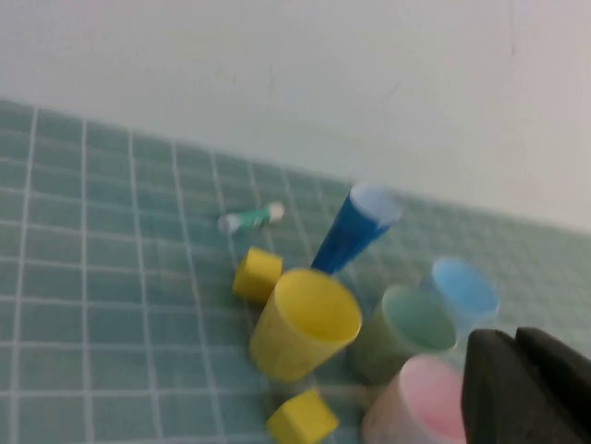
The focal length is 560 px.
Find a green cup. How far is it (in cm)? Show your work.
Pixel: (409, 326)
Opposite edges: (350, 354), (441, 307)
Apparent size = √((441 − 350)² + (354 − 307)²) = 102 px
Actual size ≈ 9.5 cm
Distance from the camera = focal length × actual size ÷ apparent size = 560 × 9.5 ÷ 102 = 52.2 cm
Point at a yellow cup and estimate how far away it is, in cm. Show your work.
Pixel: (310, 318)
Opposite edges: (281, 380), (332, 278)
Apparent size = √((332 − 281)² + (380 − 278)²) = 114 px
Actual size ≈ 9.6 cm
Distance from the camera = focal length × actual size ÷ apparent size = 560 × 9.6 ÷ 114 = 47.2 cm
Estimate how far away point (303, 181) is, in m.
0.71
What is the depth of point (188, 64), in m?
0.58
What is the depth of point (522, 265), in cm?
82.5
